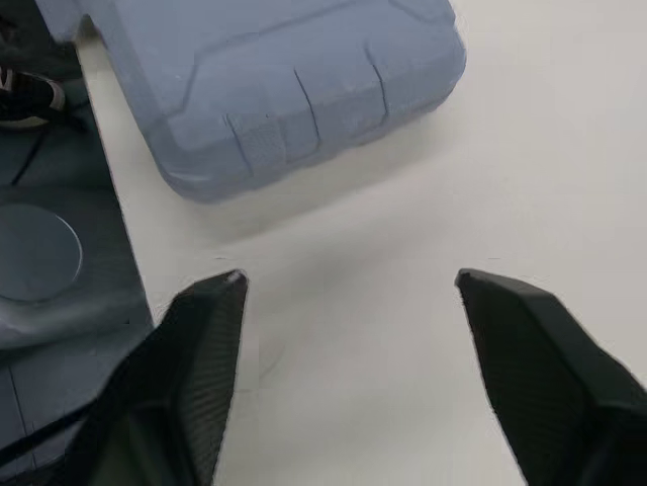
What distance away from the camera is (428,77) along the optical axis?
13.8 centimetres

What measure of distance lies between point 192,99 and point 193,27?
24 mm

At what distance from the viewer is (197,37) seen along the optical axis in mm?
120

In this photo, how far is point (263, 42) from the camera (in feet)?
0.40

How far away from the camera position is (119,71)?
121 millimetres

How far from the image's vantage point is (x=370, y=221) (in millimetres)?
169

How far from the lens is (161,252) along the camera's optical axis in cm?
15.5

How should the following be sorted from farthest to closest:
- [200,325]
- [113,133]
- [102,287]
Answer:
[102,287] → [113,133] → [200,325]

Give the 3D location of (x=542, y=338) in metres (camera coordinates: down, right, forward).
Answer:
(0.016, 0.037, 0.066)

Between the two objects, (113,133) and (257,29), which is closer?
(257,29)

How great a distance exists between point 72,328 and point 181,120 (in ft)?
0.60

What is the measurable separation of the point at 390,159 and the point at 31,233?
0.20 m

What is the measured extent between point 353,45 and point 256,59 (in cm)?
3.2

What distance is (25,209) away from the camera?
0.723 ft

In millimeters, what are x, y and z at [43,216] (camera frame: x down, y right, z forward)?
(-17, -161, 226)

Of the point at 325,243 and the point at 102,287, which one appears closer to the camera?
the point at 325,243

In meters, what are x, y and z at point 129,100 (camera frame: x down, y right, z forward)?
(-0.045, -0.060, 0.121)

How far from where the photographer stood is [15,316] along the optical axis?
208 mm

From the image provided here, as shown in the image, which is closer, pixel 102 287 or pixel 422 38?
pixel 422 38

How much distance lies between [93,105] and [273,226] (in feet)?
0.28

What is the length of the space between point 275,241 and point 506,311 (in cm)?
10.3

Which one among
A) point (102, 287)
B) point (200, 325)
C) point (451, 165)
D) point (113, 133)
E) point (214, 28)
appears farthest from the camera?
point (102, 287)

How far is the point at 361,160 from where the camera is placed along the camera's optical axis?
0.17m
